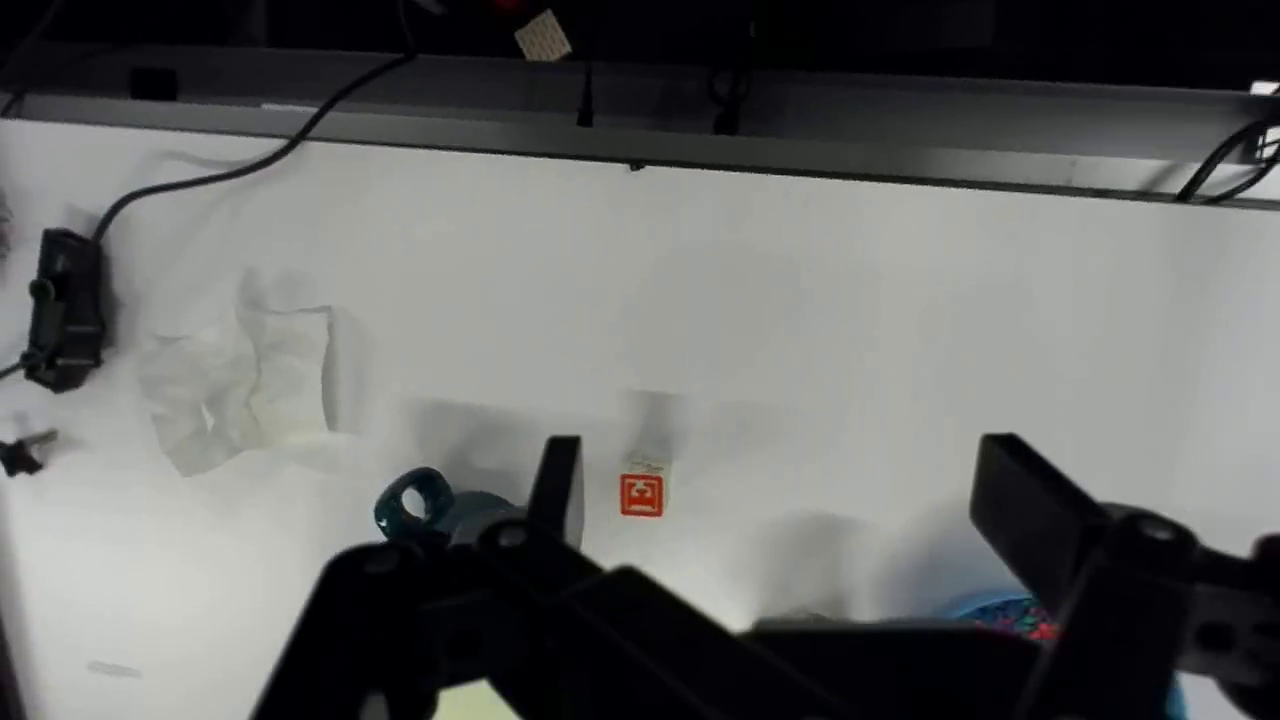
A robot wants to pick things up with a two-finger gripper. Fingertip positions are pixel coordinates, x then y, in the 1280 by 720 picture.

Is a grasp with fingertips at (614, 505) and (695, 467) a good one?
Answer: Yes

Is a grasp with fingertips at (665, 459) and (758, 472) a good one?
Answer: No

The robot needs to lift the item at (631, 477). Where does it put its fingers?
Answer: [[617, 476], [686, 481]]

